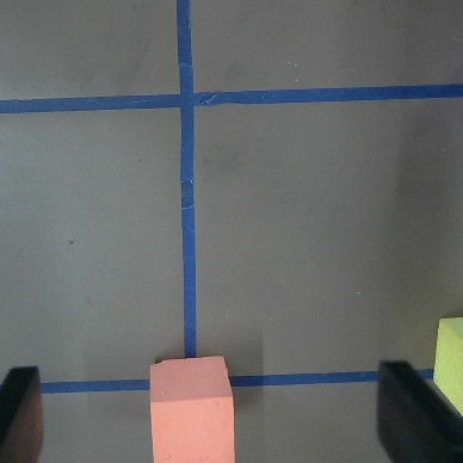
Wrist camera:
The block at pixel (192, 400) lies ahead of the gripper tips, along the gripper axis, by 23.4 centimetres.
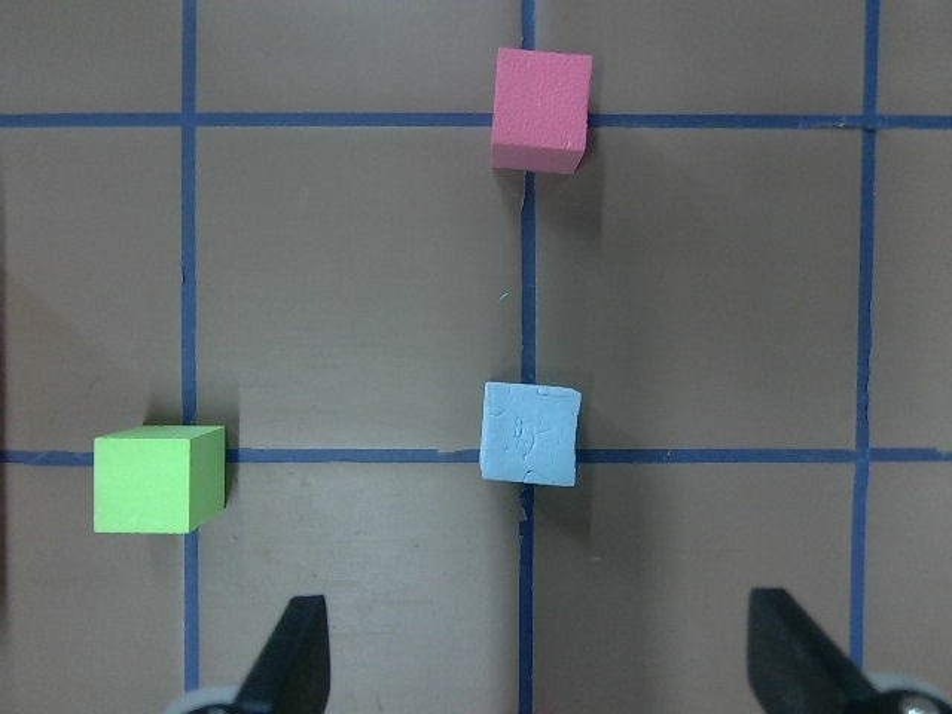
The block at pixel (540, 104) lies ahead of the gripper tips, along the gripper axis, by 29.0 centimetres.
